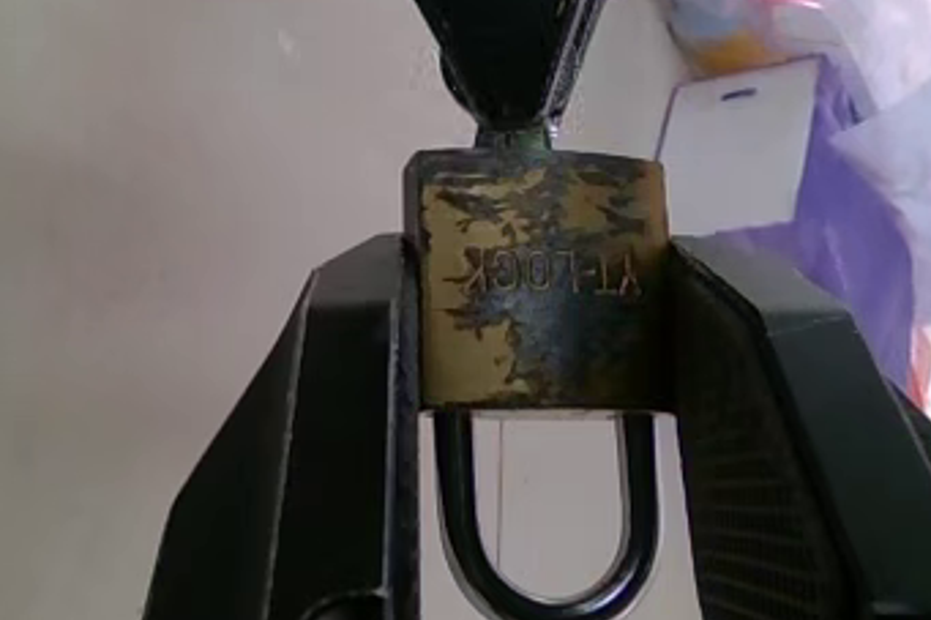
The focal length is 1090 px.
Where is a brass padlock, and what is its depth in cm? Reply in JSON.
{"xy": [547, 282], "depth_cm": 9.3}
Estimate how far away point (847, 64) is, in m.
0.393
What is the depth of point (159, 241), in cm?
19.6
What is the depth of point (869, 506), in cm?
6.1
